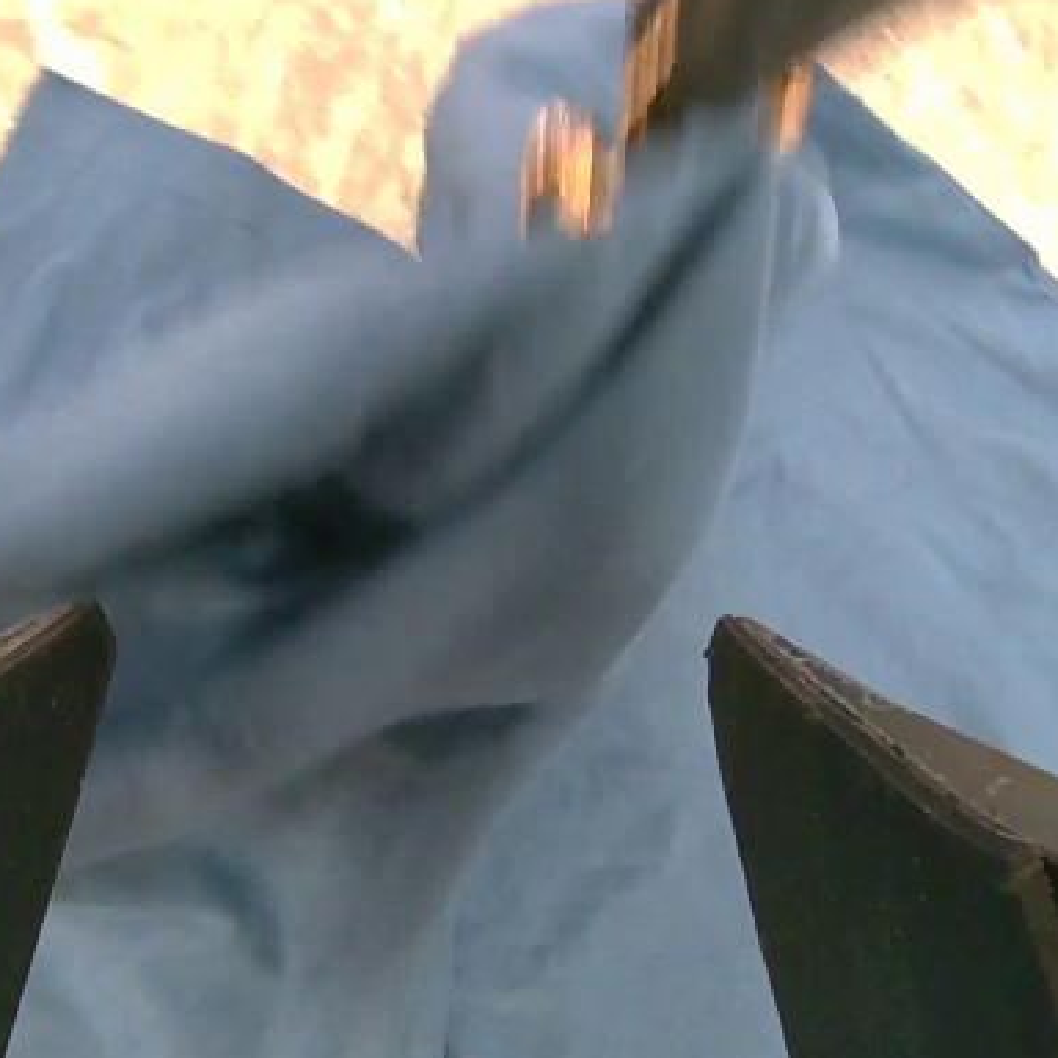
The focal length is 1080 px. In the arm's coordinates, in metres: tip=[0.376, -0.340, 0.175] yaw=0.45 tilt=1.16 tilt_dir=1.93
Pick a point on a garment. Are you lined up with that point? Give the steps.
Garment: pixel (389, 987)
Going straight down, the gripper lands at: (316, 719)
Offset right in the picture ≈ 0.022 m
Offset up in the picture ≈ -0.068 m
Picture right, in the arm's axes = (cos(yaw), sin(yaw)) = (cos(0.45), sin(0.45)) = (0.900, 0.435)
Picture up, in the arm's axes = (-sin(yaw), cos(yaw)) = (-0.435, 0.900)
Move = offset right * picture right + offset up * picture up = 0.022 * (0.900, 0.435) + (-0.068) * (-0.435, 0.900) = (0.049, -0.052) m
Goal = tip + move = (0.376, -0.340) + (0.049, -0.052) = (0.425, -0.392) m
Length of the move = sqrt(0.049^2 + (-0.052)^2) = 0.071 m
Lined up (within 0.02 m)? 0.071 >= 0.02, so no
